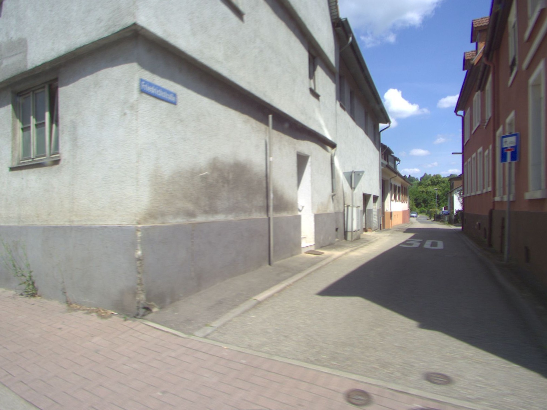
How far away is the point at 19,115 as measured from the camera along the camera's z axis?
214 inches

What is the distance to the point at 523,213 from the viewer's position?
7.56 meters

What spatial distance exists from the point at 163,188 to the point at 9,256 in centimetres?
269

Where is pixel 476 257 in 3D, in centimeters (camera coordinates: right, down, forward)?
(550, 138, 942)

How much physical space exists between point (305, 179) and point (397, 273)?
3.85m

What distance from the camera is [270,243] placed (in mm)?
6900

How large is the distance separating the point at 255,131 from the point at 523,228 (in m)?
6.09

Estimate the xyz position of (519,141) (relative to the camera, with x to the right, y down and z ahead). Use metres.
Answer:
(5.52, -1.37, 7.91)

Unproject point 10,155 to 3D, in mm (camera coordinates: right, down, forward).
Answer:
(-4371, -794, 5356)

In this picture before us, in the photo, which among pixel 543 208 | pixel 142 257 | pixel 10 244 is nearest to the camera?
pixel 142 257

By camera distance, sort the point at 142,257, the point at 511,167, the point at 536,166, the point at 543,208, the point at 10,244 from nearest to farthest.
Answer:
the point at 142,257, the point at 10,244, the point at 543,208, the point at 536,166, the point at 511,167

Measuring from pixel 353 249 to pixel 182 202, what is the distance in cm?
690

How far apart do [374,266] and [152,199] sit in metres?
5.27

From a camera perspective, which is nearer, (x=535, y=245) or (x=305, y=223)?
(x=535, y=245)

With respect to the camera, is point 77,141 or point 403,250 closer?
point 77,141

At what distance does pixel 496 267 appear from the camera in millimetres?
7894

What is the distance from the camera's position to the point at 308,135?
31.1ft

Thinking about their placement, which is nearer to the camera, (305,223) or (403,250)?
(305,223)

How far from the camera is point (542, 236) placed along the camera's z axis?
5980 millimetres

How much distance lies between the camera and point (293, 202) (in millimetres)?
8317

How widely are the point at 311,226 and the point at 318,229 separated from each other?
35cm

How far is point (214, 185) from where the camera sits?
5.30 meters

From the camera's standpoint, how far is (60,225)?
4.61 m
